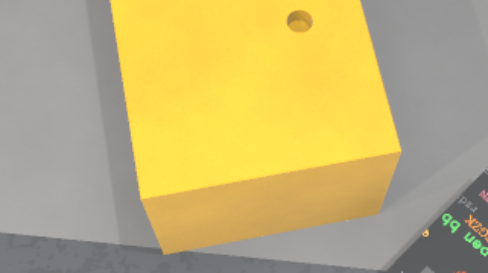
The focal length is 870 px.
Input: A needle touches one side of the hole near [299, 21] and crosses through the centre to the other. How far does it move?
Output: 11mm.
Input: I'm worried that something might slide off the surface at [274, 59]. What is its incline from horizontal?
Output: 0°.
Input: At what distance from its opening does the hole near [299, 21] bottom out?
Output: 8mm.
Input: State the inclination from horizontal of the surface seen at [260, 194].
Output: 90°.
